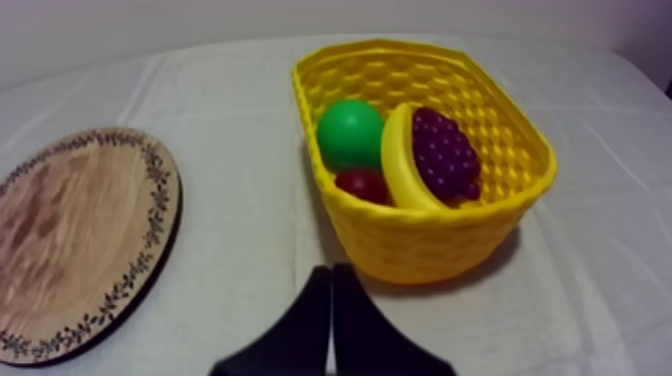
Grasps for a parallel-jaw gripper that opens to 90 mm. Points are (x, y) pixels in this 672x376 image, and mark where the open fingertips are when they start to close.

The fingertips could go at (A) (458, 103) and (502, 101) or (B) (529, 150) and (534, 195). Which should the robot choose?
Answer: A

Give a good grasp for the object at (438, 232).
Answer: [[298, 233], [354, 190]]

